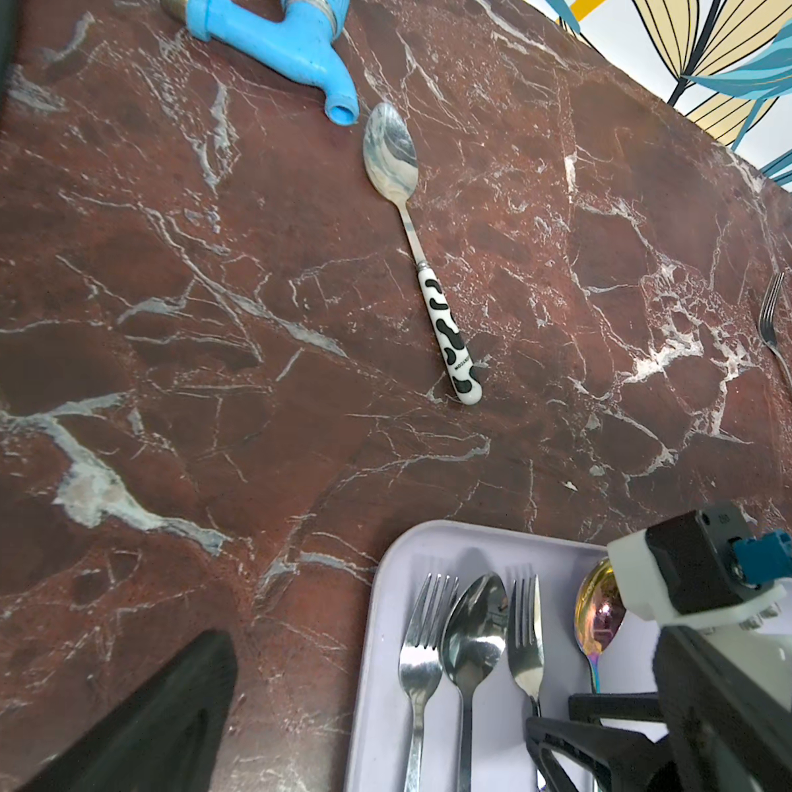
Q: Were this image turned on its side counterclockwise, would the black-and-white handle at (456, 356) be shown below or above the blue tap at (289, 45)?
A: above
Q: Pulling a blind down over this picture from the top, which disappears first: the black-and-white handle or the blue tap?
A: the blue tap
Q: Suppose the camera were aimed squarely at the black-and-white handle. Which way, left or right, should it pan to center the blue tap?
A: left
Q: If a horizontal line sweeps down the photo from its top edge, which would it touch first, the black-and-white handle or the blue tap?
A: the blue tap
